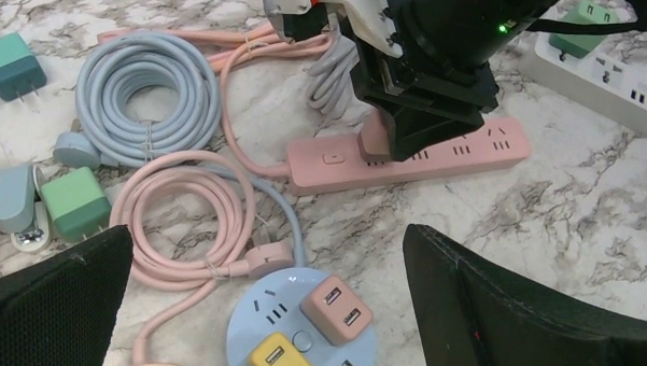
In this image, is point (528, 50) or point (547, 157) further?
point (528, 50)

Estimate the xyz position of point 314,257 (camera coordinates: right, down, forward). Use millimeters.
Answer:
(-8, 62, 389)

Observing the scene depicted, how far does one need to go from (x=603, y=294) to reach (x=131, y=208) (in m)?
0.415

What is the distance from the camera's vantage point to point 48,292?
93 millimetres

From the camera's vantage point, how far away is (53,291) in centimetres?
9.5

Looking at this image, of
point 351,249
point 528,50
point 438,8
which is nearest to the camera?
point 438,8

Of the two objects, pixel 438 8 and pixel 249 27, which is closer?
pixel 438 8

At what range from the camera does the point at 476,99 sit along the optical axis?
29.1cm

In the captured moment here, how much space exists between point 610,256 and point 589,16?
231mm

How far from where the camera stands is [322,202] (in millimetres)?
410

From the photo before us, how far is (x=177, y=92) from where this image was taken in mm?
420

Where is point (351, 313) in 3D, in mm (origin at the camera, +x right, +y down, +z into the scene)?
(17, 84, 304)

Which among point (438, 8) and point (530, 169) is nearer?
point (438, 8)

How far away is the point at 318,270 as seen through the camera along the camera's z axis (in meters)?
0.356

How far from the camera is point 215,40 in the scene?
43.7 centimetres

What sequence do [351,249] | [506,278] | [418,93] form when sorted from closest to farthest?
[506,278]
[418,93]
[351,249]

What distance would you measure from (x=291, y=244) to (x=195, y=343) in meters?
0.107

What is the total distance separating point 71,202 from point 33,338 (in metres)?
0.283

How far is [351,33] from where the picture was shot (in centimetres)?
27.6

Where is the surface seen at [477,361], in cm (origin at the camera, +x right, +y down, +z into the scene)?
(3.1, 3.7, 9.8)

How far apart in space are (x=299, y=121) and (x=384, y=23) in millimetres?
187

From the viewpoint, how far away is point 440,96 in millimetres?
287

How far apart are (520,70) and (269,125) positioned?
0.943ft
